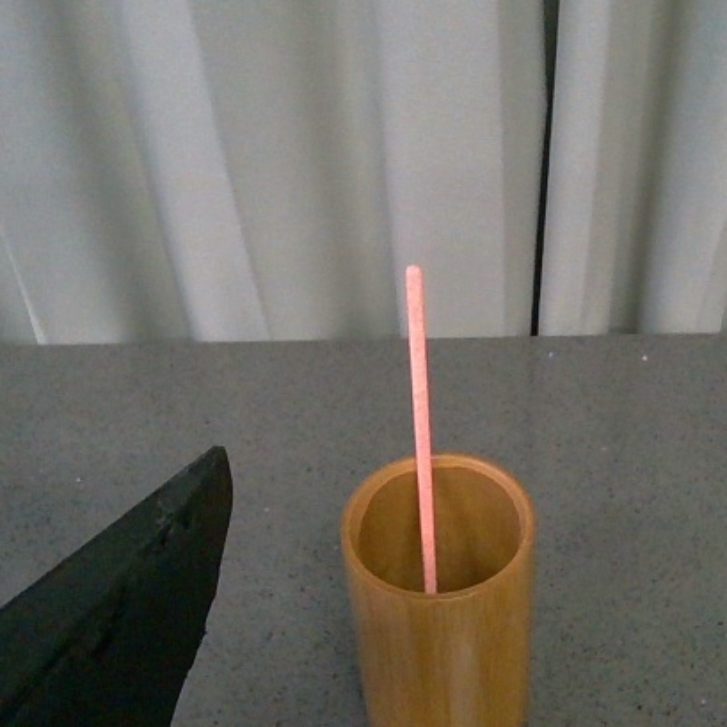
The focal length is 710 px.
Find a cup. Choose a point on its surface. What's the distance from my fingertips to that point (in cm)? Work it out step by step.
Where the fingertips would meet: pixel (506, 468), depth ≈ 10.0 cm
Cup: pixel (443, 656), depth ≈ 27.2 cm
Forward = object depth - fingertip depth = 27.2 - 10.0 = 17.2 cm
Right of the fingertips ≈ -1.1 cm
Down from the fingertips ≈ 11.2 cm
Straight-line distance = √(forward² + right² + down²) = √(17.2² + (-1.1)² + 11.2²) = 20.6 cm
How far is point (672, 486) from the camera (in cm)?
48.4
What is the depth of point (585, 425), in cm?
54.3
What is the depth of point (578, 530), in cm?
45.1
